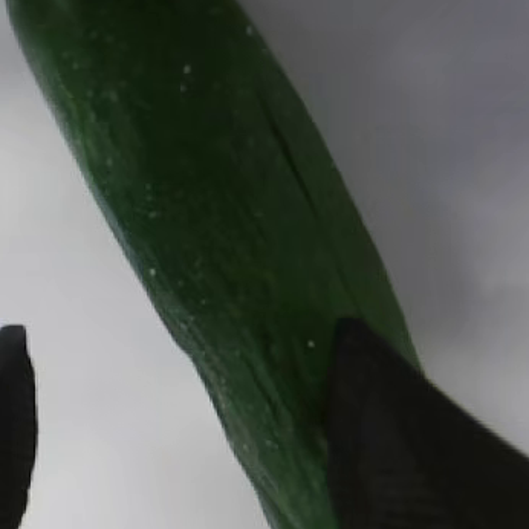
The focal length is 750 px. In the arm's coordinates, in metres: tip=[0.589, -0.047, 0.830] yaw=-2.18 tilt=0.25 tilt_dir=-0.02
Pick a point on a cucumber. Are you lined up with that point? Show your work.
Cucumber: pixel (196, 228)
Spot straight below the gripper: (204, 276)
Offset right in the image: about 0.003 m
Offset up in the image: about 0.024 m
Image right, in the arm's axes = (cos(yaw), sin(yaw)) = (cos(-2.18), sin(-2.18)) = (-0.572, -0.820)
Image up, in the arm's axes = (-sin(yaw), cos(yaw)) = (0.820, -0.572)
Move = offset right * image right + offset up * image up = 0.003 * (-0.572, -0.820) + 0.024 * (0.820, -0.572) = (0.018, -0.016) m
Target = tip + move = (0.589, -0.047) + (0.018, -0.016) = (0.607, -0.063) m
Distance to move = sqrt(0.018^2 + (-0.016)^2) = 0.024 m
Lined up (within 0.02 m)? 0.024 >= 0.02, so no
